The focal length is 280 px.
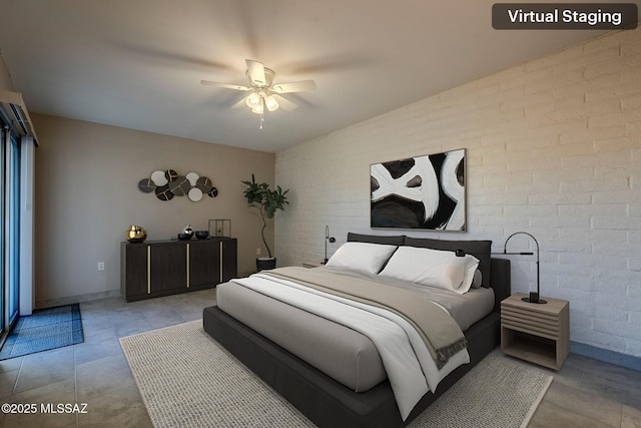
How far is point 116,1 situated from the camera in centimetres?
189

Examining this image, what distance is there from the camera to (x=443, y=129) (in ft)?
11.1

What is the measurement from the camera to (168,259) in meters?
4.43

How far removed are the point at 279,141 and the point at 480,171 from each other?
358cm

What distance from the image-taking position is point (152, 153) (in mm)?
4742

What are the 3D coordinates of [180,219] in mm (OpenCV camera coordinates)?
(-2499, 90, 5043)

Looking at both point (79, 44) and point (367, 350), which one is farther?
point (79, 44)

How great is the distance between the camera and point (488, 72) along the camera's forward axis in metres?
2.92

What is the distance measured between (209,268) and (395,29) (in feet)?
14.2

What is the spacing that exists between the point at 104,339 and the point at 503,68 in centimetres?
490

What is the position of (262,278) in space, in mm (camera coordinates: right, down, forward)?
(-623, 694, 3051)

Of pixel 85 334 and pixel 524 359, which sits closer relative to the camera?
pixel 524 359

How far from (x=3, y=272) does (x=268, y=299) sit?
9.57ft

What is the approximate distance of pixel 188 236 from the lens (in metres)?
4.75

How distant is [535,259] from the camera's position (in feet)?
8.93

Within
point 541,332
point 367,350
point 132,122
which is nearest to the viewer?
point 367,350

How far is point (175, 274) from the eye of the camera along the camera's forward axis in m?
4.47

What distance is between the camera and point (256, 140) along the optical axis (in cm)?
532

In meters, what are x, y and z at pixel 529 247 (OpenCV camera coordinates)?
(2.04, 0.32, 2.75)

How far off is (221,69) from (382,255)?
2611 millimetres

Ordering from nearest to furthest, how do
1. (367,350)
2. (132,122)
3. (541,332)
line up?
1. (367,350)
2. (541,332)
3. (132,122)

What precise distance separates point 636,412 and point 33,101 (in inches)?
249

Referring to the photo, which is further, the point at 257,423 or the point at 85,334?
the point at 85,334
